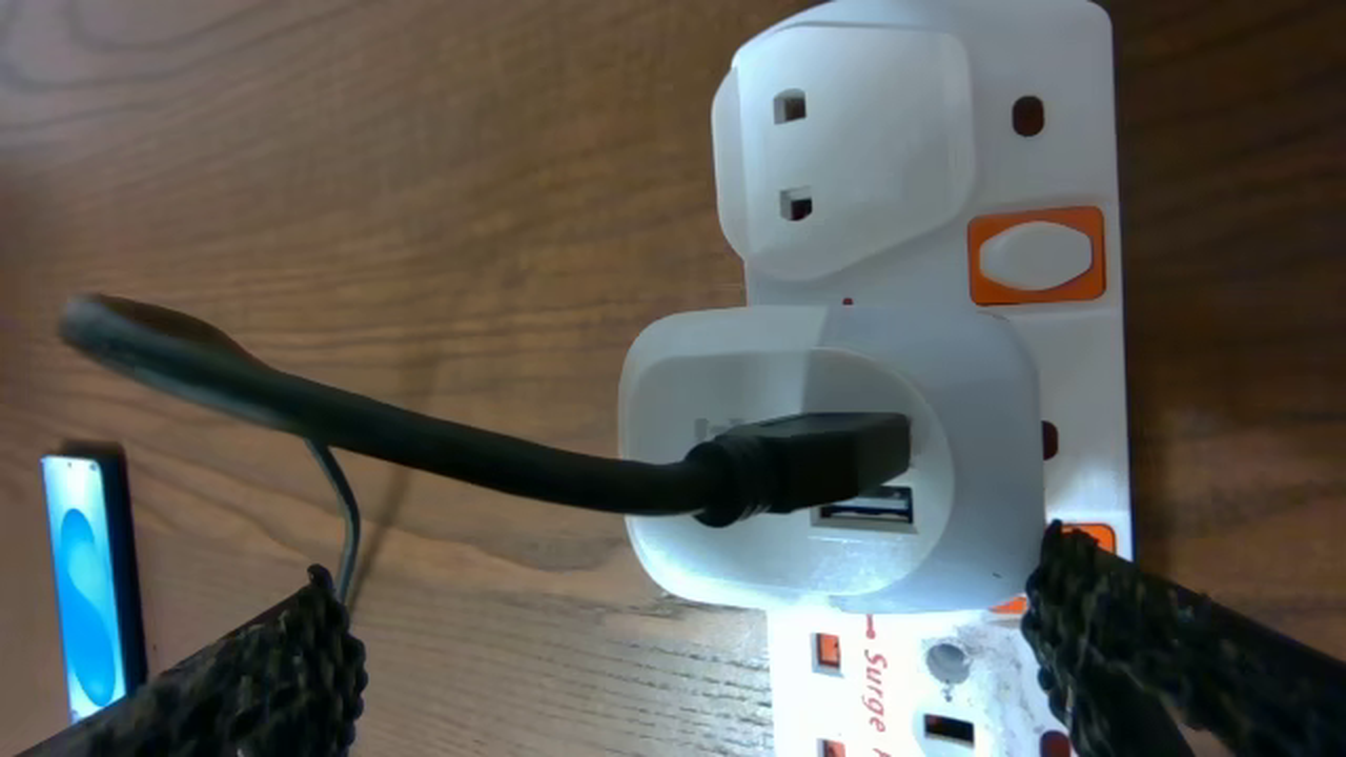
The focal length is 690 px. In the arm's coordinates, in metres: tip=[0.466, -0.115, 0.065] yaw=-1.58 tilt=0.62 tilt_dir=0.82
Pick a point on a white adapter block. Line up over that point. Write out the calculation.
White adapter block: pixel (737, 366)
Going straight down, the gripper lands at: (719, 586)
Offset right in the image ≈ 0.003 m
Offset up in the image ≈ 0.036 m
Image right, in the arm's axes = (cos(yaw), sin(yaw)) = (cos(-1.58), sin(-1.58)) = (-0.009, -1.000)
Image up, in the arm's axes = (-sin(yaw), cos(yaw)) = (1.000, -0.009)
Move = offset right × image right + offset up × image up = 0.003 × (-0.009, -1.000) + 0.036 × (1.000, -0.009) = (0.036, -0.003) m
New position = tip + move = (0.466, -0.115) + (0.036, -0.003) = (0.502, -0.118) m
Distance to move = √(0.036² + (-0.003)²) = 0.036 m
Lined up before the move (within 0.02 m)? 0.036 ≥ 0.02, so no
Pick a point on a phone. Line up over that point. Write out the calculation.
Phone: pixel (87, 469)
Going straight down, the gripper lands at: (719, 586)
Offset right in the image ≈ -0.360 m
Offset up in the image ≈ -0.019 m (measured in the arm's xy plane; from this camera angle, the point appears above the landing spot)
Image right, in the arm's axes = (cos(yaw), sin(yaw)) = (cos(-1.58), sin(-1.58)) = (-0.009, -1.000)
Image up, in the arm's axes = (-sin(yaw), cos(yaw)) = (1.000, -0.009)
Move = offset right × image right + offset up × image up = -0.360 × (-0.009, -1.000) + (-0.019) × (1.000, -0.009) = (-0.016, 0.360) m
New position = tip + move = (0.466, -0.115) + (-0.016, 0.360) = (0.450, 0.245) m
Distance to move = √((-0.016)² + 0.360²) = 0.360 m
Lined up before the move (within 0.02 m)? 0.360 ≥ 0.02, so no
